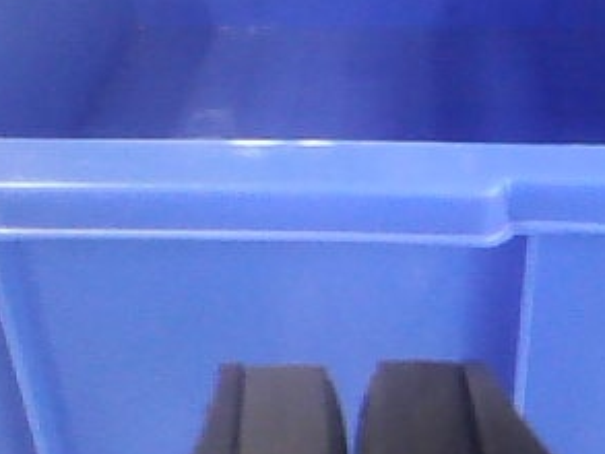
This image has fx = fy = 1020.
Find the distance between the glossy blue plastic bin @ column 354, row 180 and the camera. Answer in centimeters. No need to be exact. about 24 centimeters
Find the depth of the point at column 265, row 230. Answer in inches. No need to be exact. about 10 inches
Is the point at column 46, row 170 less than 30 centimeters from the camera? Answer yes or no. yes
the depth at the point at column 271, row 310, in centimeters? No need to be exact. about 27 centimeters
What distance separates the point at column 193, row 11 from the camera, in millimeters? about 697 millimeters
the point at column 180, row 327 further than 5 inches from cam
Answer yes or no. yes
